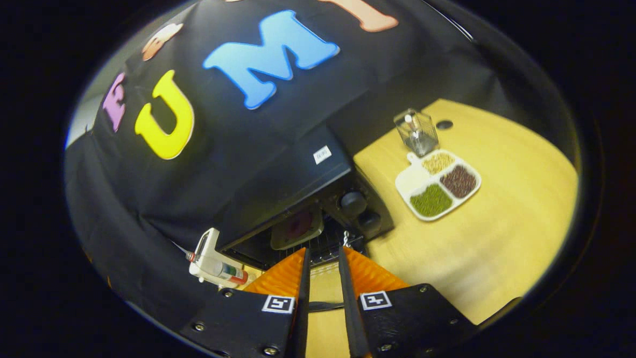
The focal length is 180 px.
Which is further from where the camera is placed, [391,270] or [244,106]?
[244,106]

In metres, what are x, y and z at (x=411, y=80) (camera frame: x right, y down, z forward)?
(0.318, -0.382, 0.444)

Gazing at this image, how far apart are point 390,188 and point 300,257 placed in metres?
0.336

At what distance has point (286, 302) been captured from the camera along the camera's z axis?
61 millimetres

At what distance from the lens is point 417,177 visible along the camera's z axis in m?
0.347

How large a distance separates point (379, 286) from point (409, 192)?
30.5 cm

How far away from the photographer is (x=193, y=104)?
0.413 m

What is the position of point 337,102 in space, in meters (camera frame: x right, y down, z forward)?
(0.059, -0.263, 0.478)

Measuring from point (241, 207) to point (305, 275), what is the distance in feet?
1.078

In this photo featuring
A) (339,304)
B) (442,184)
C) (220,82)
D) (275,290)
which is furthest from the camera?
(220,82)

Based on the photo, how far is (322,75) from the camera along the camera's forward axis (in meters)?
0.431

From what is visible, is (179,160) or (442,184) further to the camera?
(179,160)

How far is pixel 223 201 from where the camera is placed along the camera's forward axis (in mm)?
613

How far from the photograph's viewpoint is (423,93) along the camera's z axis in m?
0.473

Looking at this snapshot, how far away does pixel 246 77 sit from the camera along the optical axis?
1.330ft

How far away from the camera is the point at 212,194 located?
590mm

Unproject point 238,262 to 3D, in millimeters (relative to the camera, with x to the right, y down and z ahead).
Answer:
(-274, 326, 491)

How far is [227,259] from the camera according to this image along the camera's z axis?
18.50 inches

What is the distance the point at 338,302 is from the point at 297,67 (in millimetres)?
654

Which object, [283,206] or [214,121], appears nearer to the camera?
[283,206]

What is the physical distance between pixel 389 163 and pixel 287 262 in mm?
423

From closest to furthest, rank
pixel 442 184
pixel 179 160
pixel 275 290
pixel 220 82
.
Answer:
pixel 275 290 < pixel 442 184 < pixel 220 82 < pixel 179 160

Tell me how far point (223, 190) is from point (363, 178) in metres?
0.550
